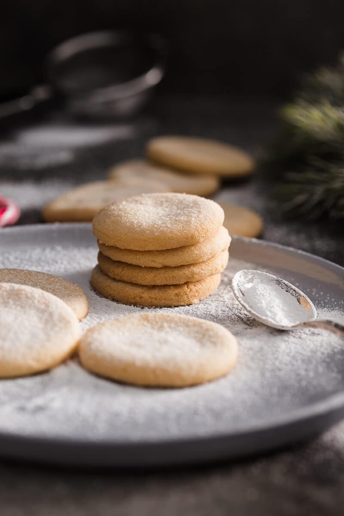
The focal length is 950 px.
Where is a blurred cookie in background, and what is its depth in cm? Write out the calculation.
Position in the image: (95, 198)
Endpoints: (41, 214), (163, 183)
Apparent span = sqrt((163 - 41)**2 + (214 - 183)**2) = 126 px
True span ~ 7.3 cm
Depth = focal length * true span / apparent span = 950 * 7.3 / 126 = 55.0 cm
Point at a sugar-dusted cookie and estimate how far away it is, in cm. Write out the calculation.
Position in the image: (159, 350)
Endpoints: (79, 348), (237, 351)
Apparent span = sqrt((237 - 79)**2 + (351 - 348)**2) = 158 px
True span ~ 5.9 cm
Depth = focal length * true span / apparent span = 950 * 5.9 / 158 = 35.5 cm
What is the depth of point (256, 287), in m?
0.413
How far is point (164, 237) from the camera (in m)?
0.401
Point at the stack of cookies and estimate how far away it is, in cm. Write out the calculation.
Position in the image: (160, 250)
Endpoints: (98, 260), (229, 238)
Apparent span = sqrt((229 - 98)**2 + (260 - 238)**2) = 133 px
True span ~ 5.8 cm
Depth = focal length * true span / apparent span = 950 * 5.8 / 133 = 41.4 cm
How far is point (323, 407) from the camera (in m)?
0.324
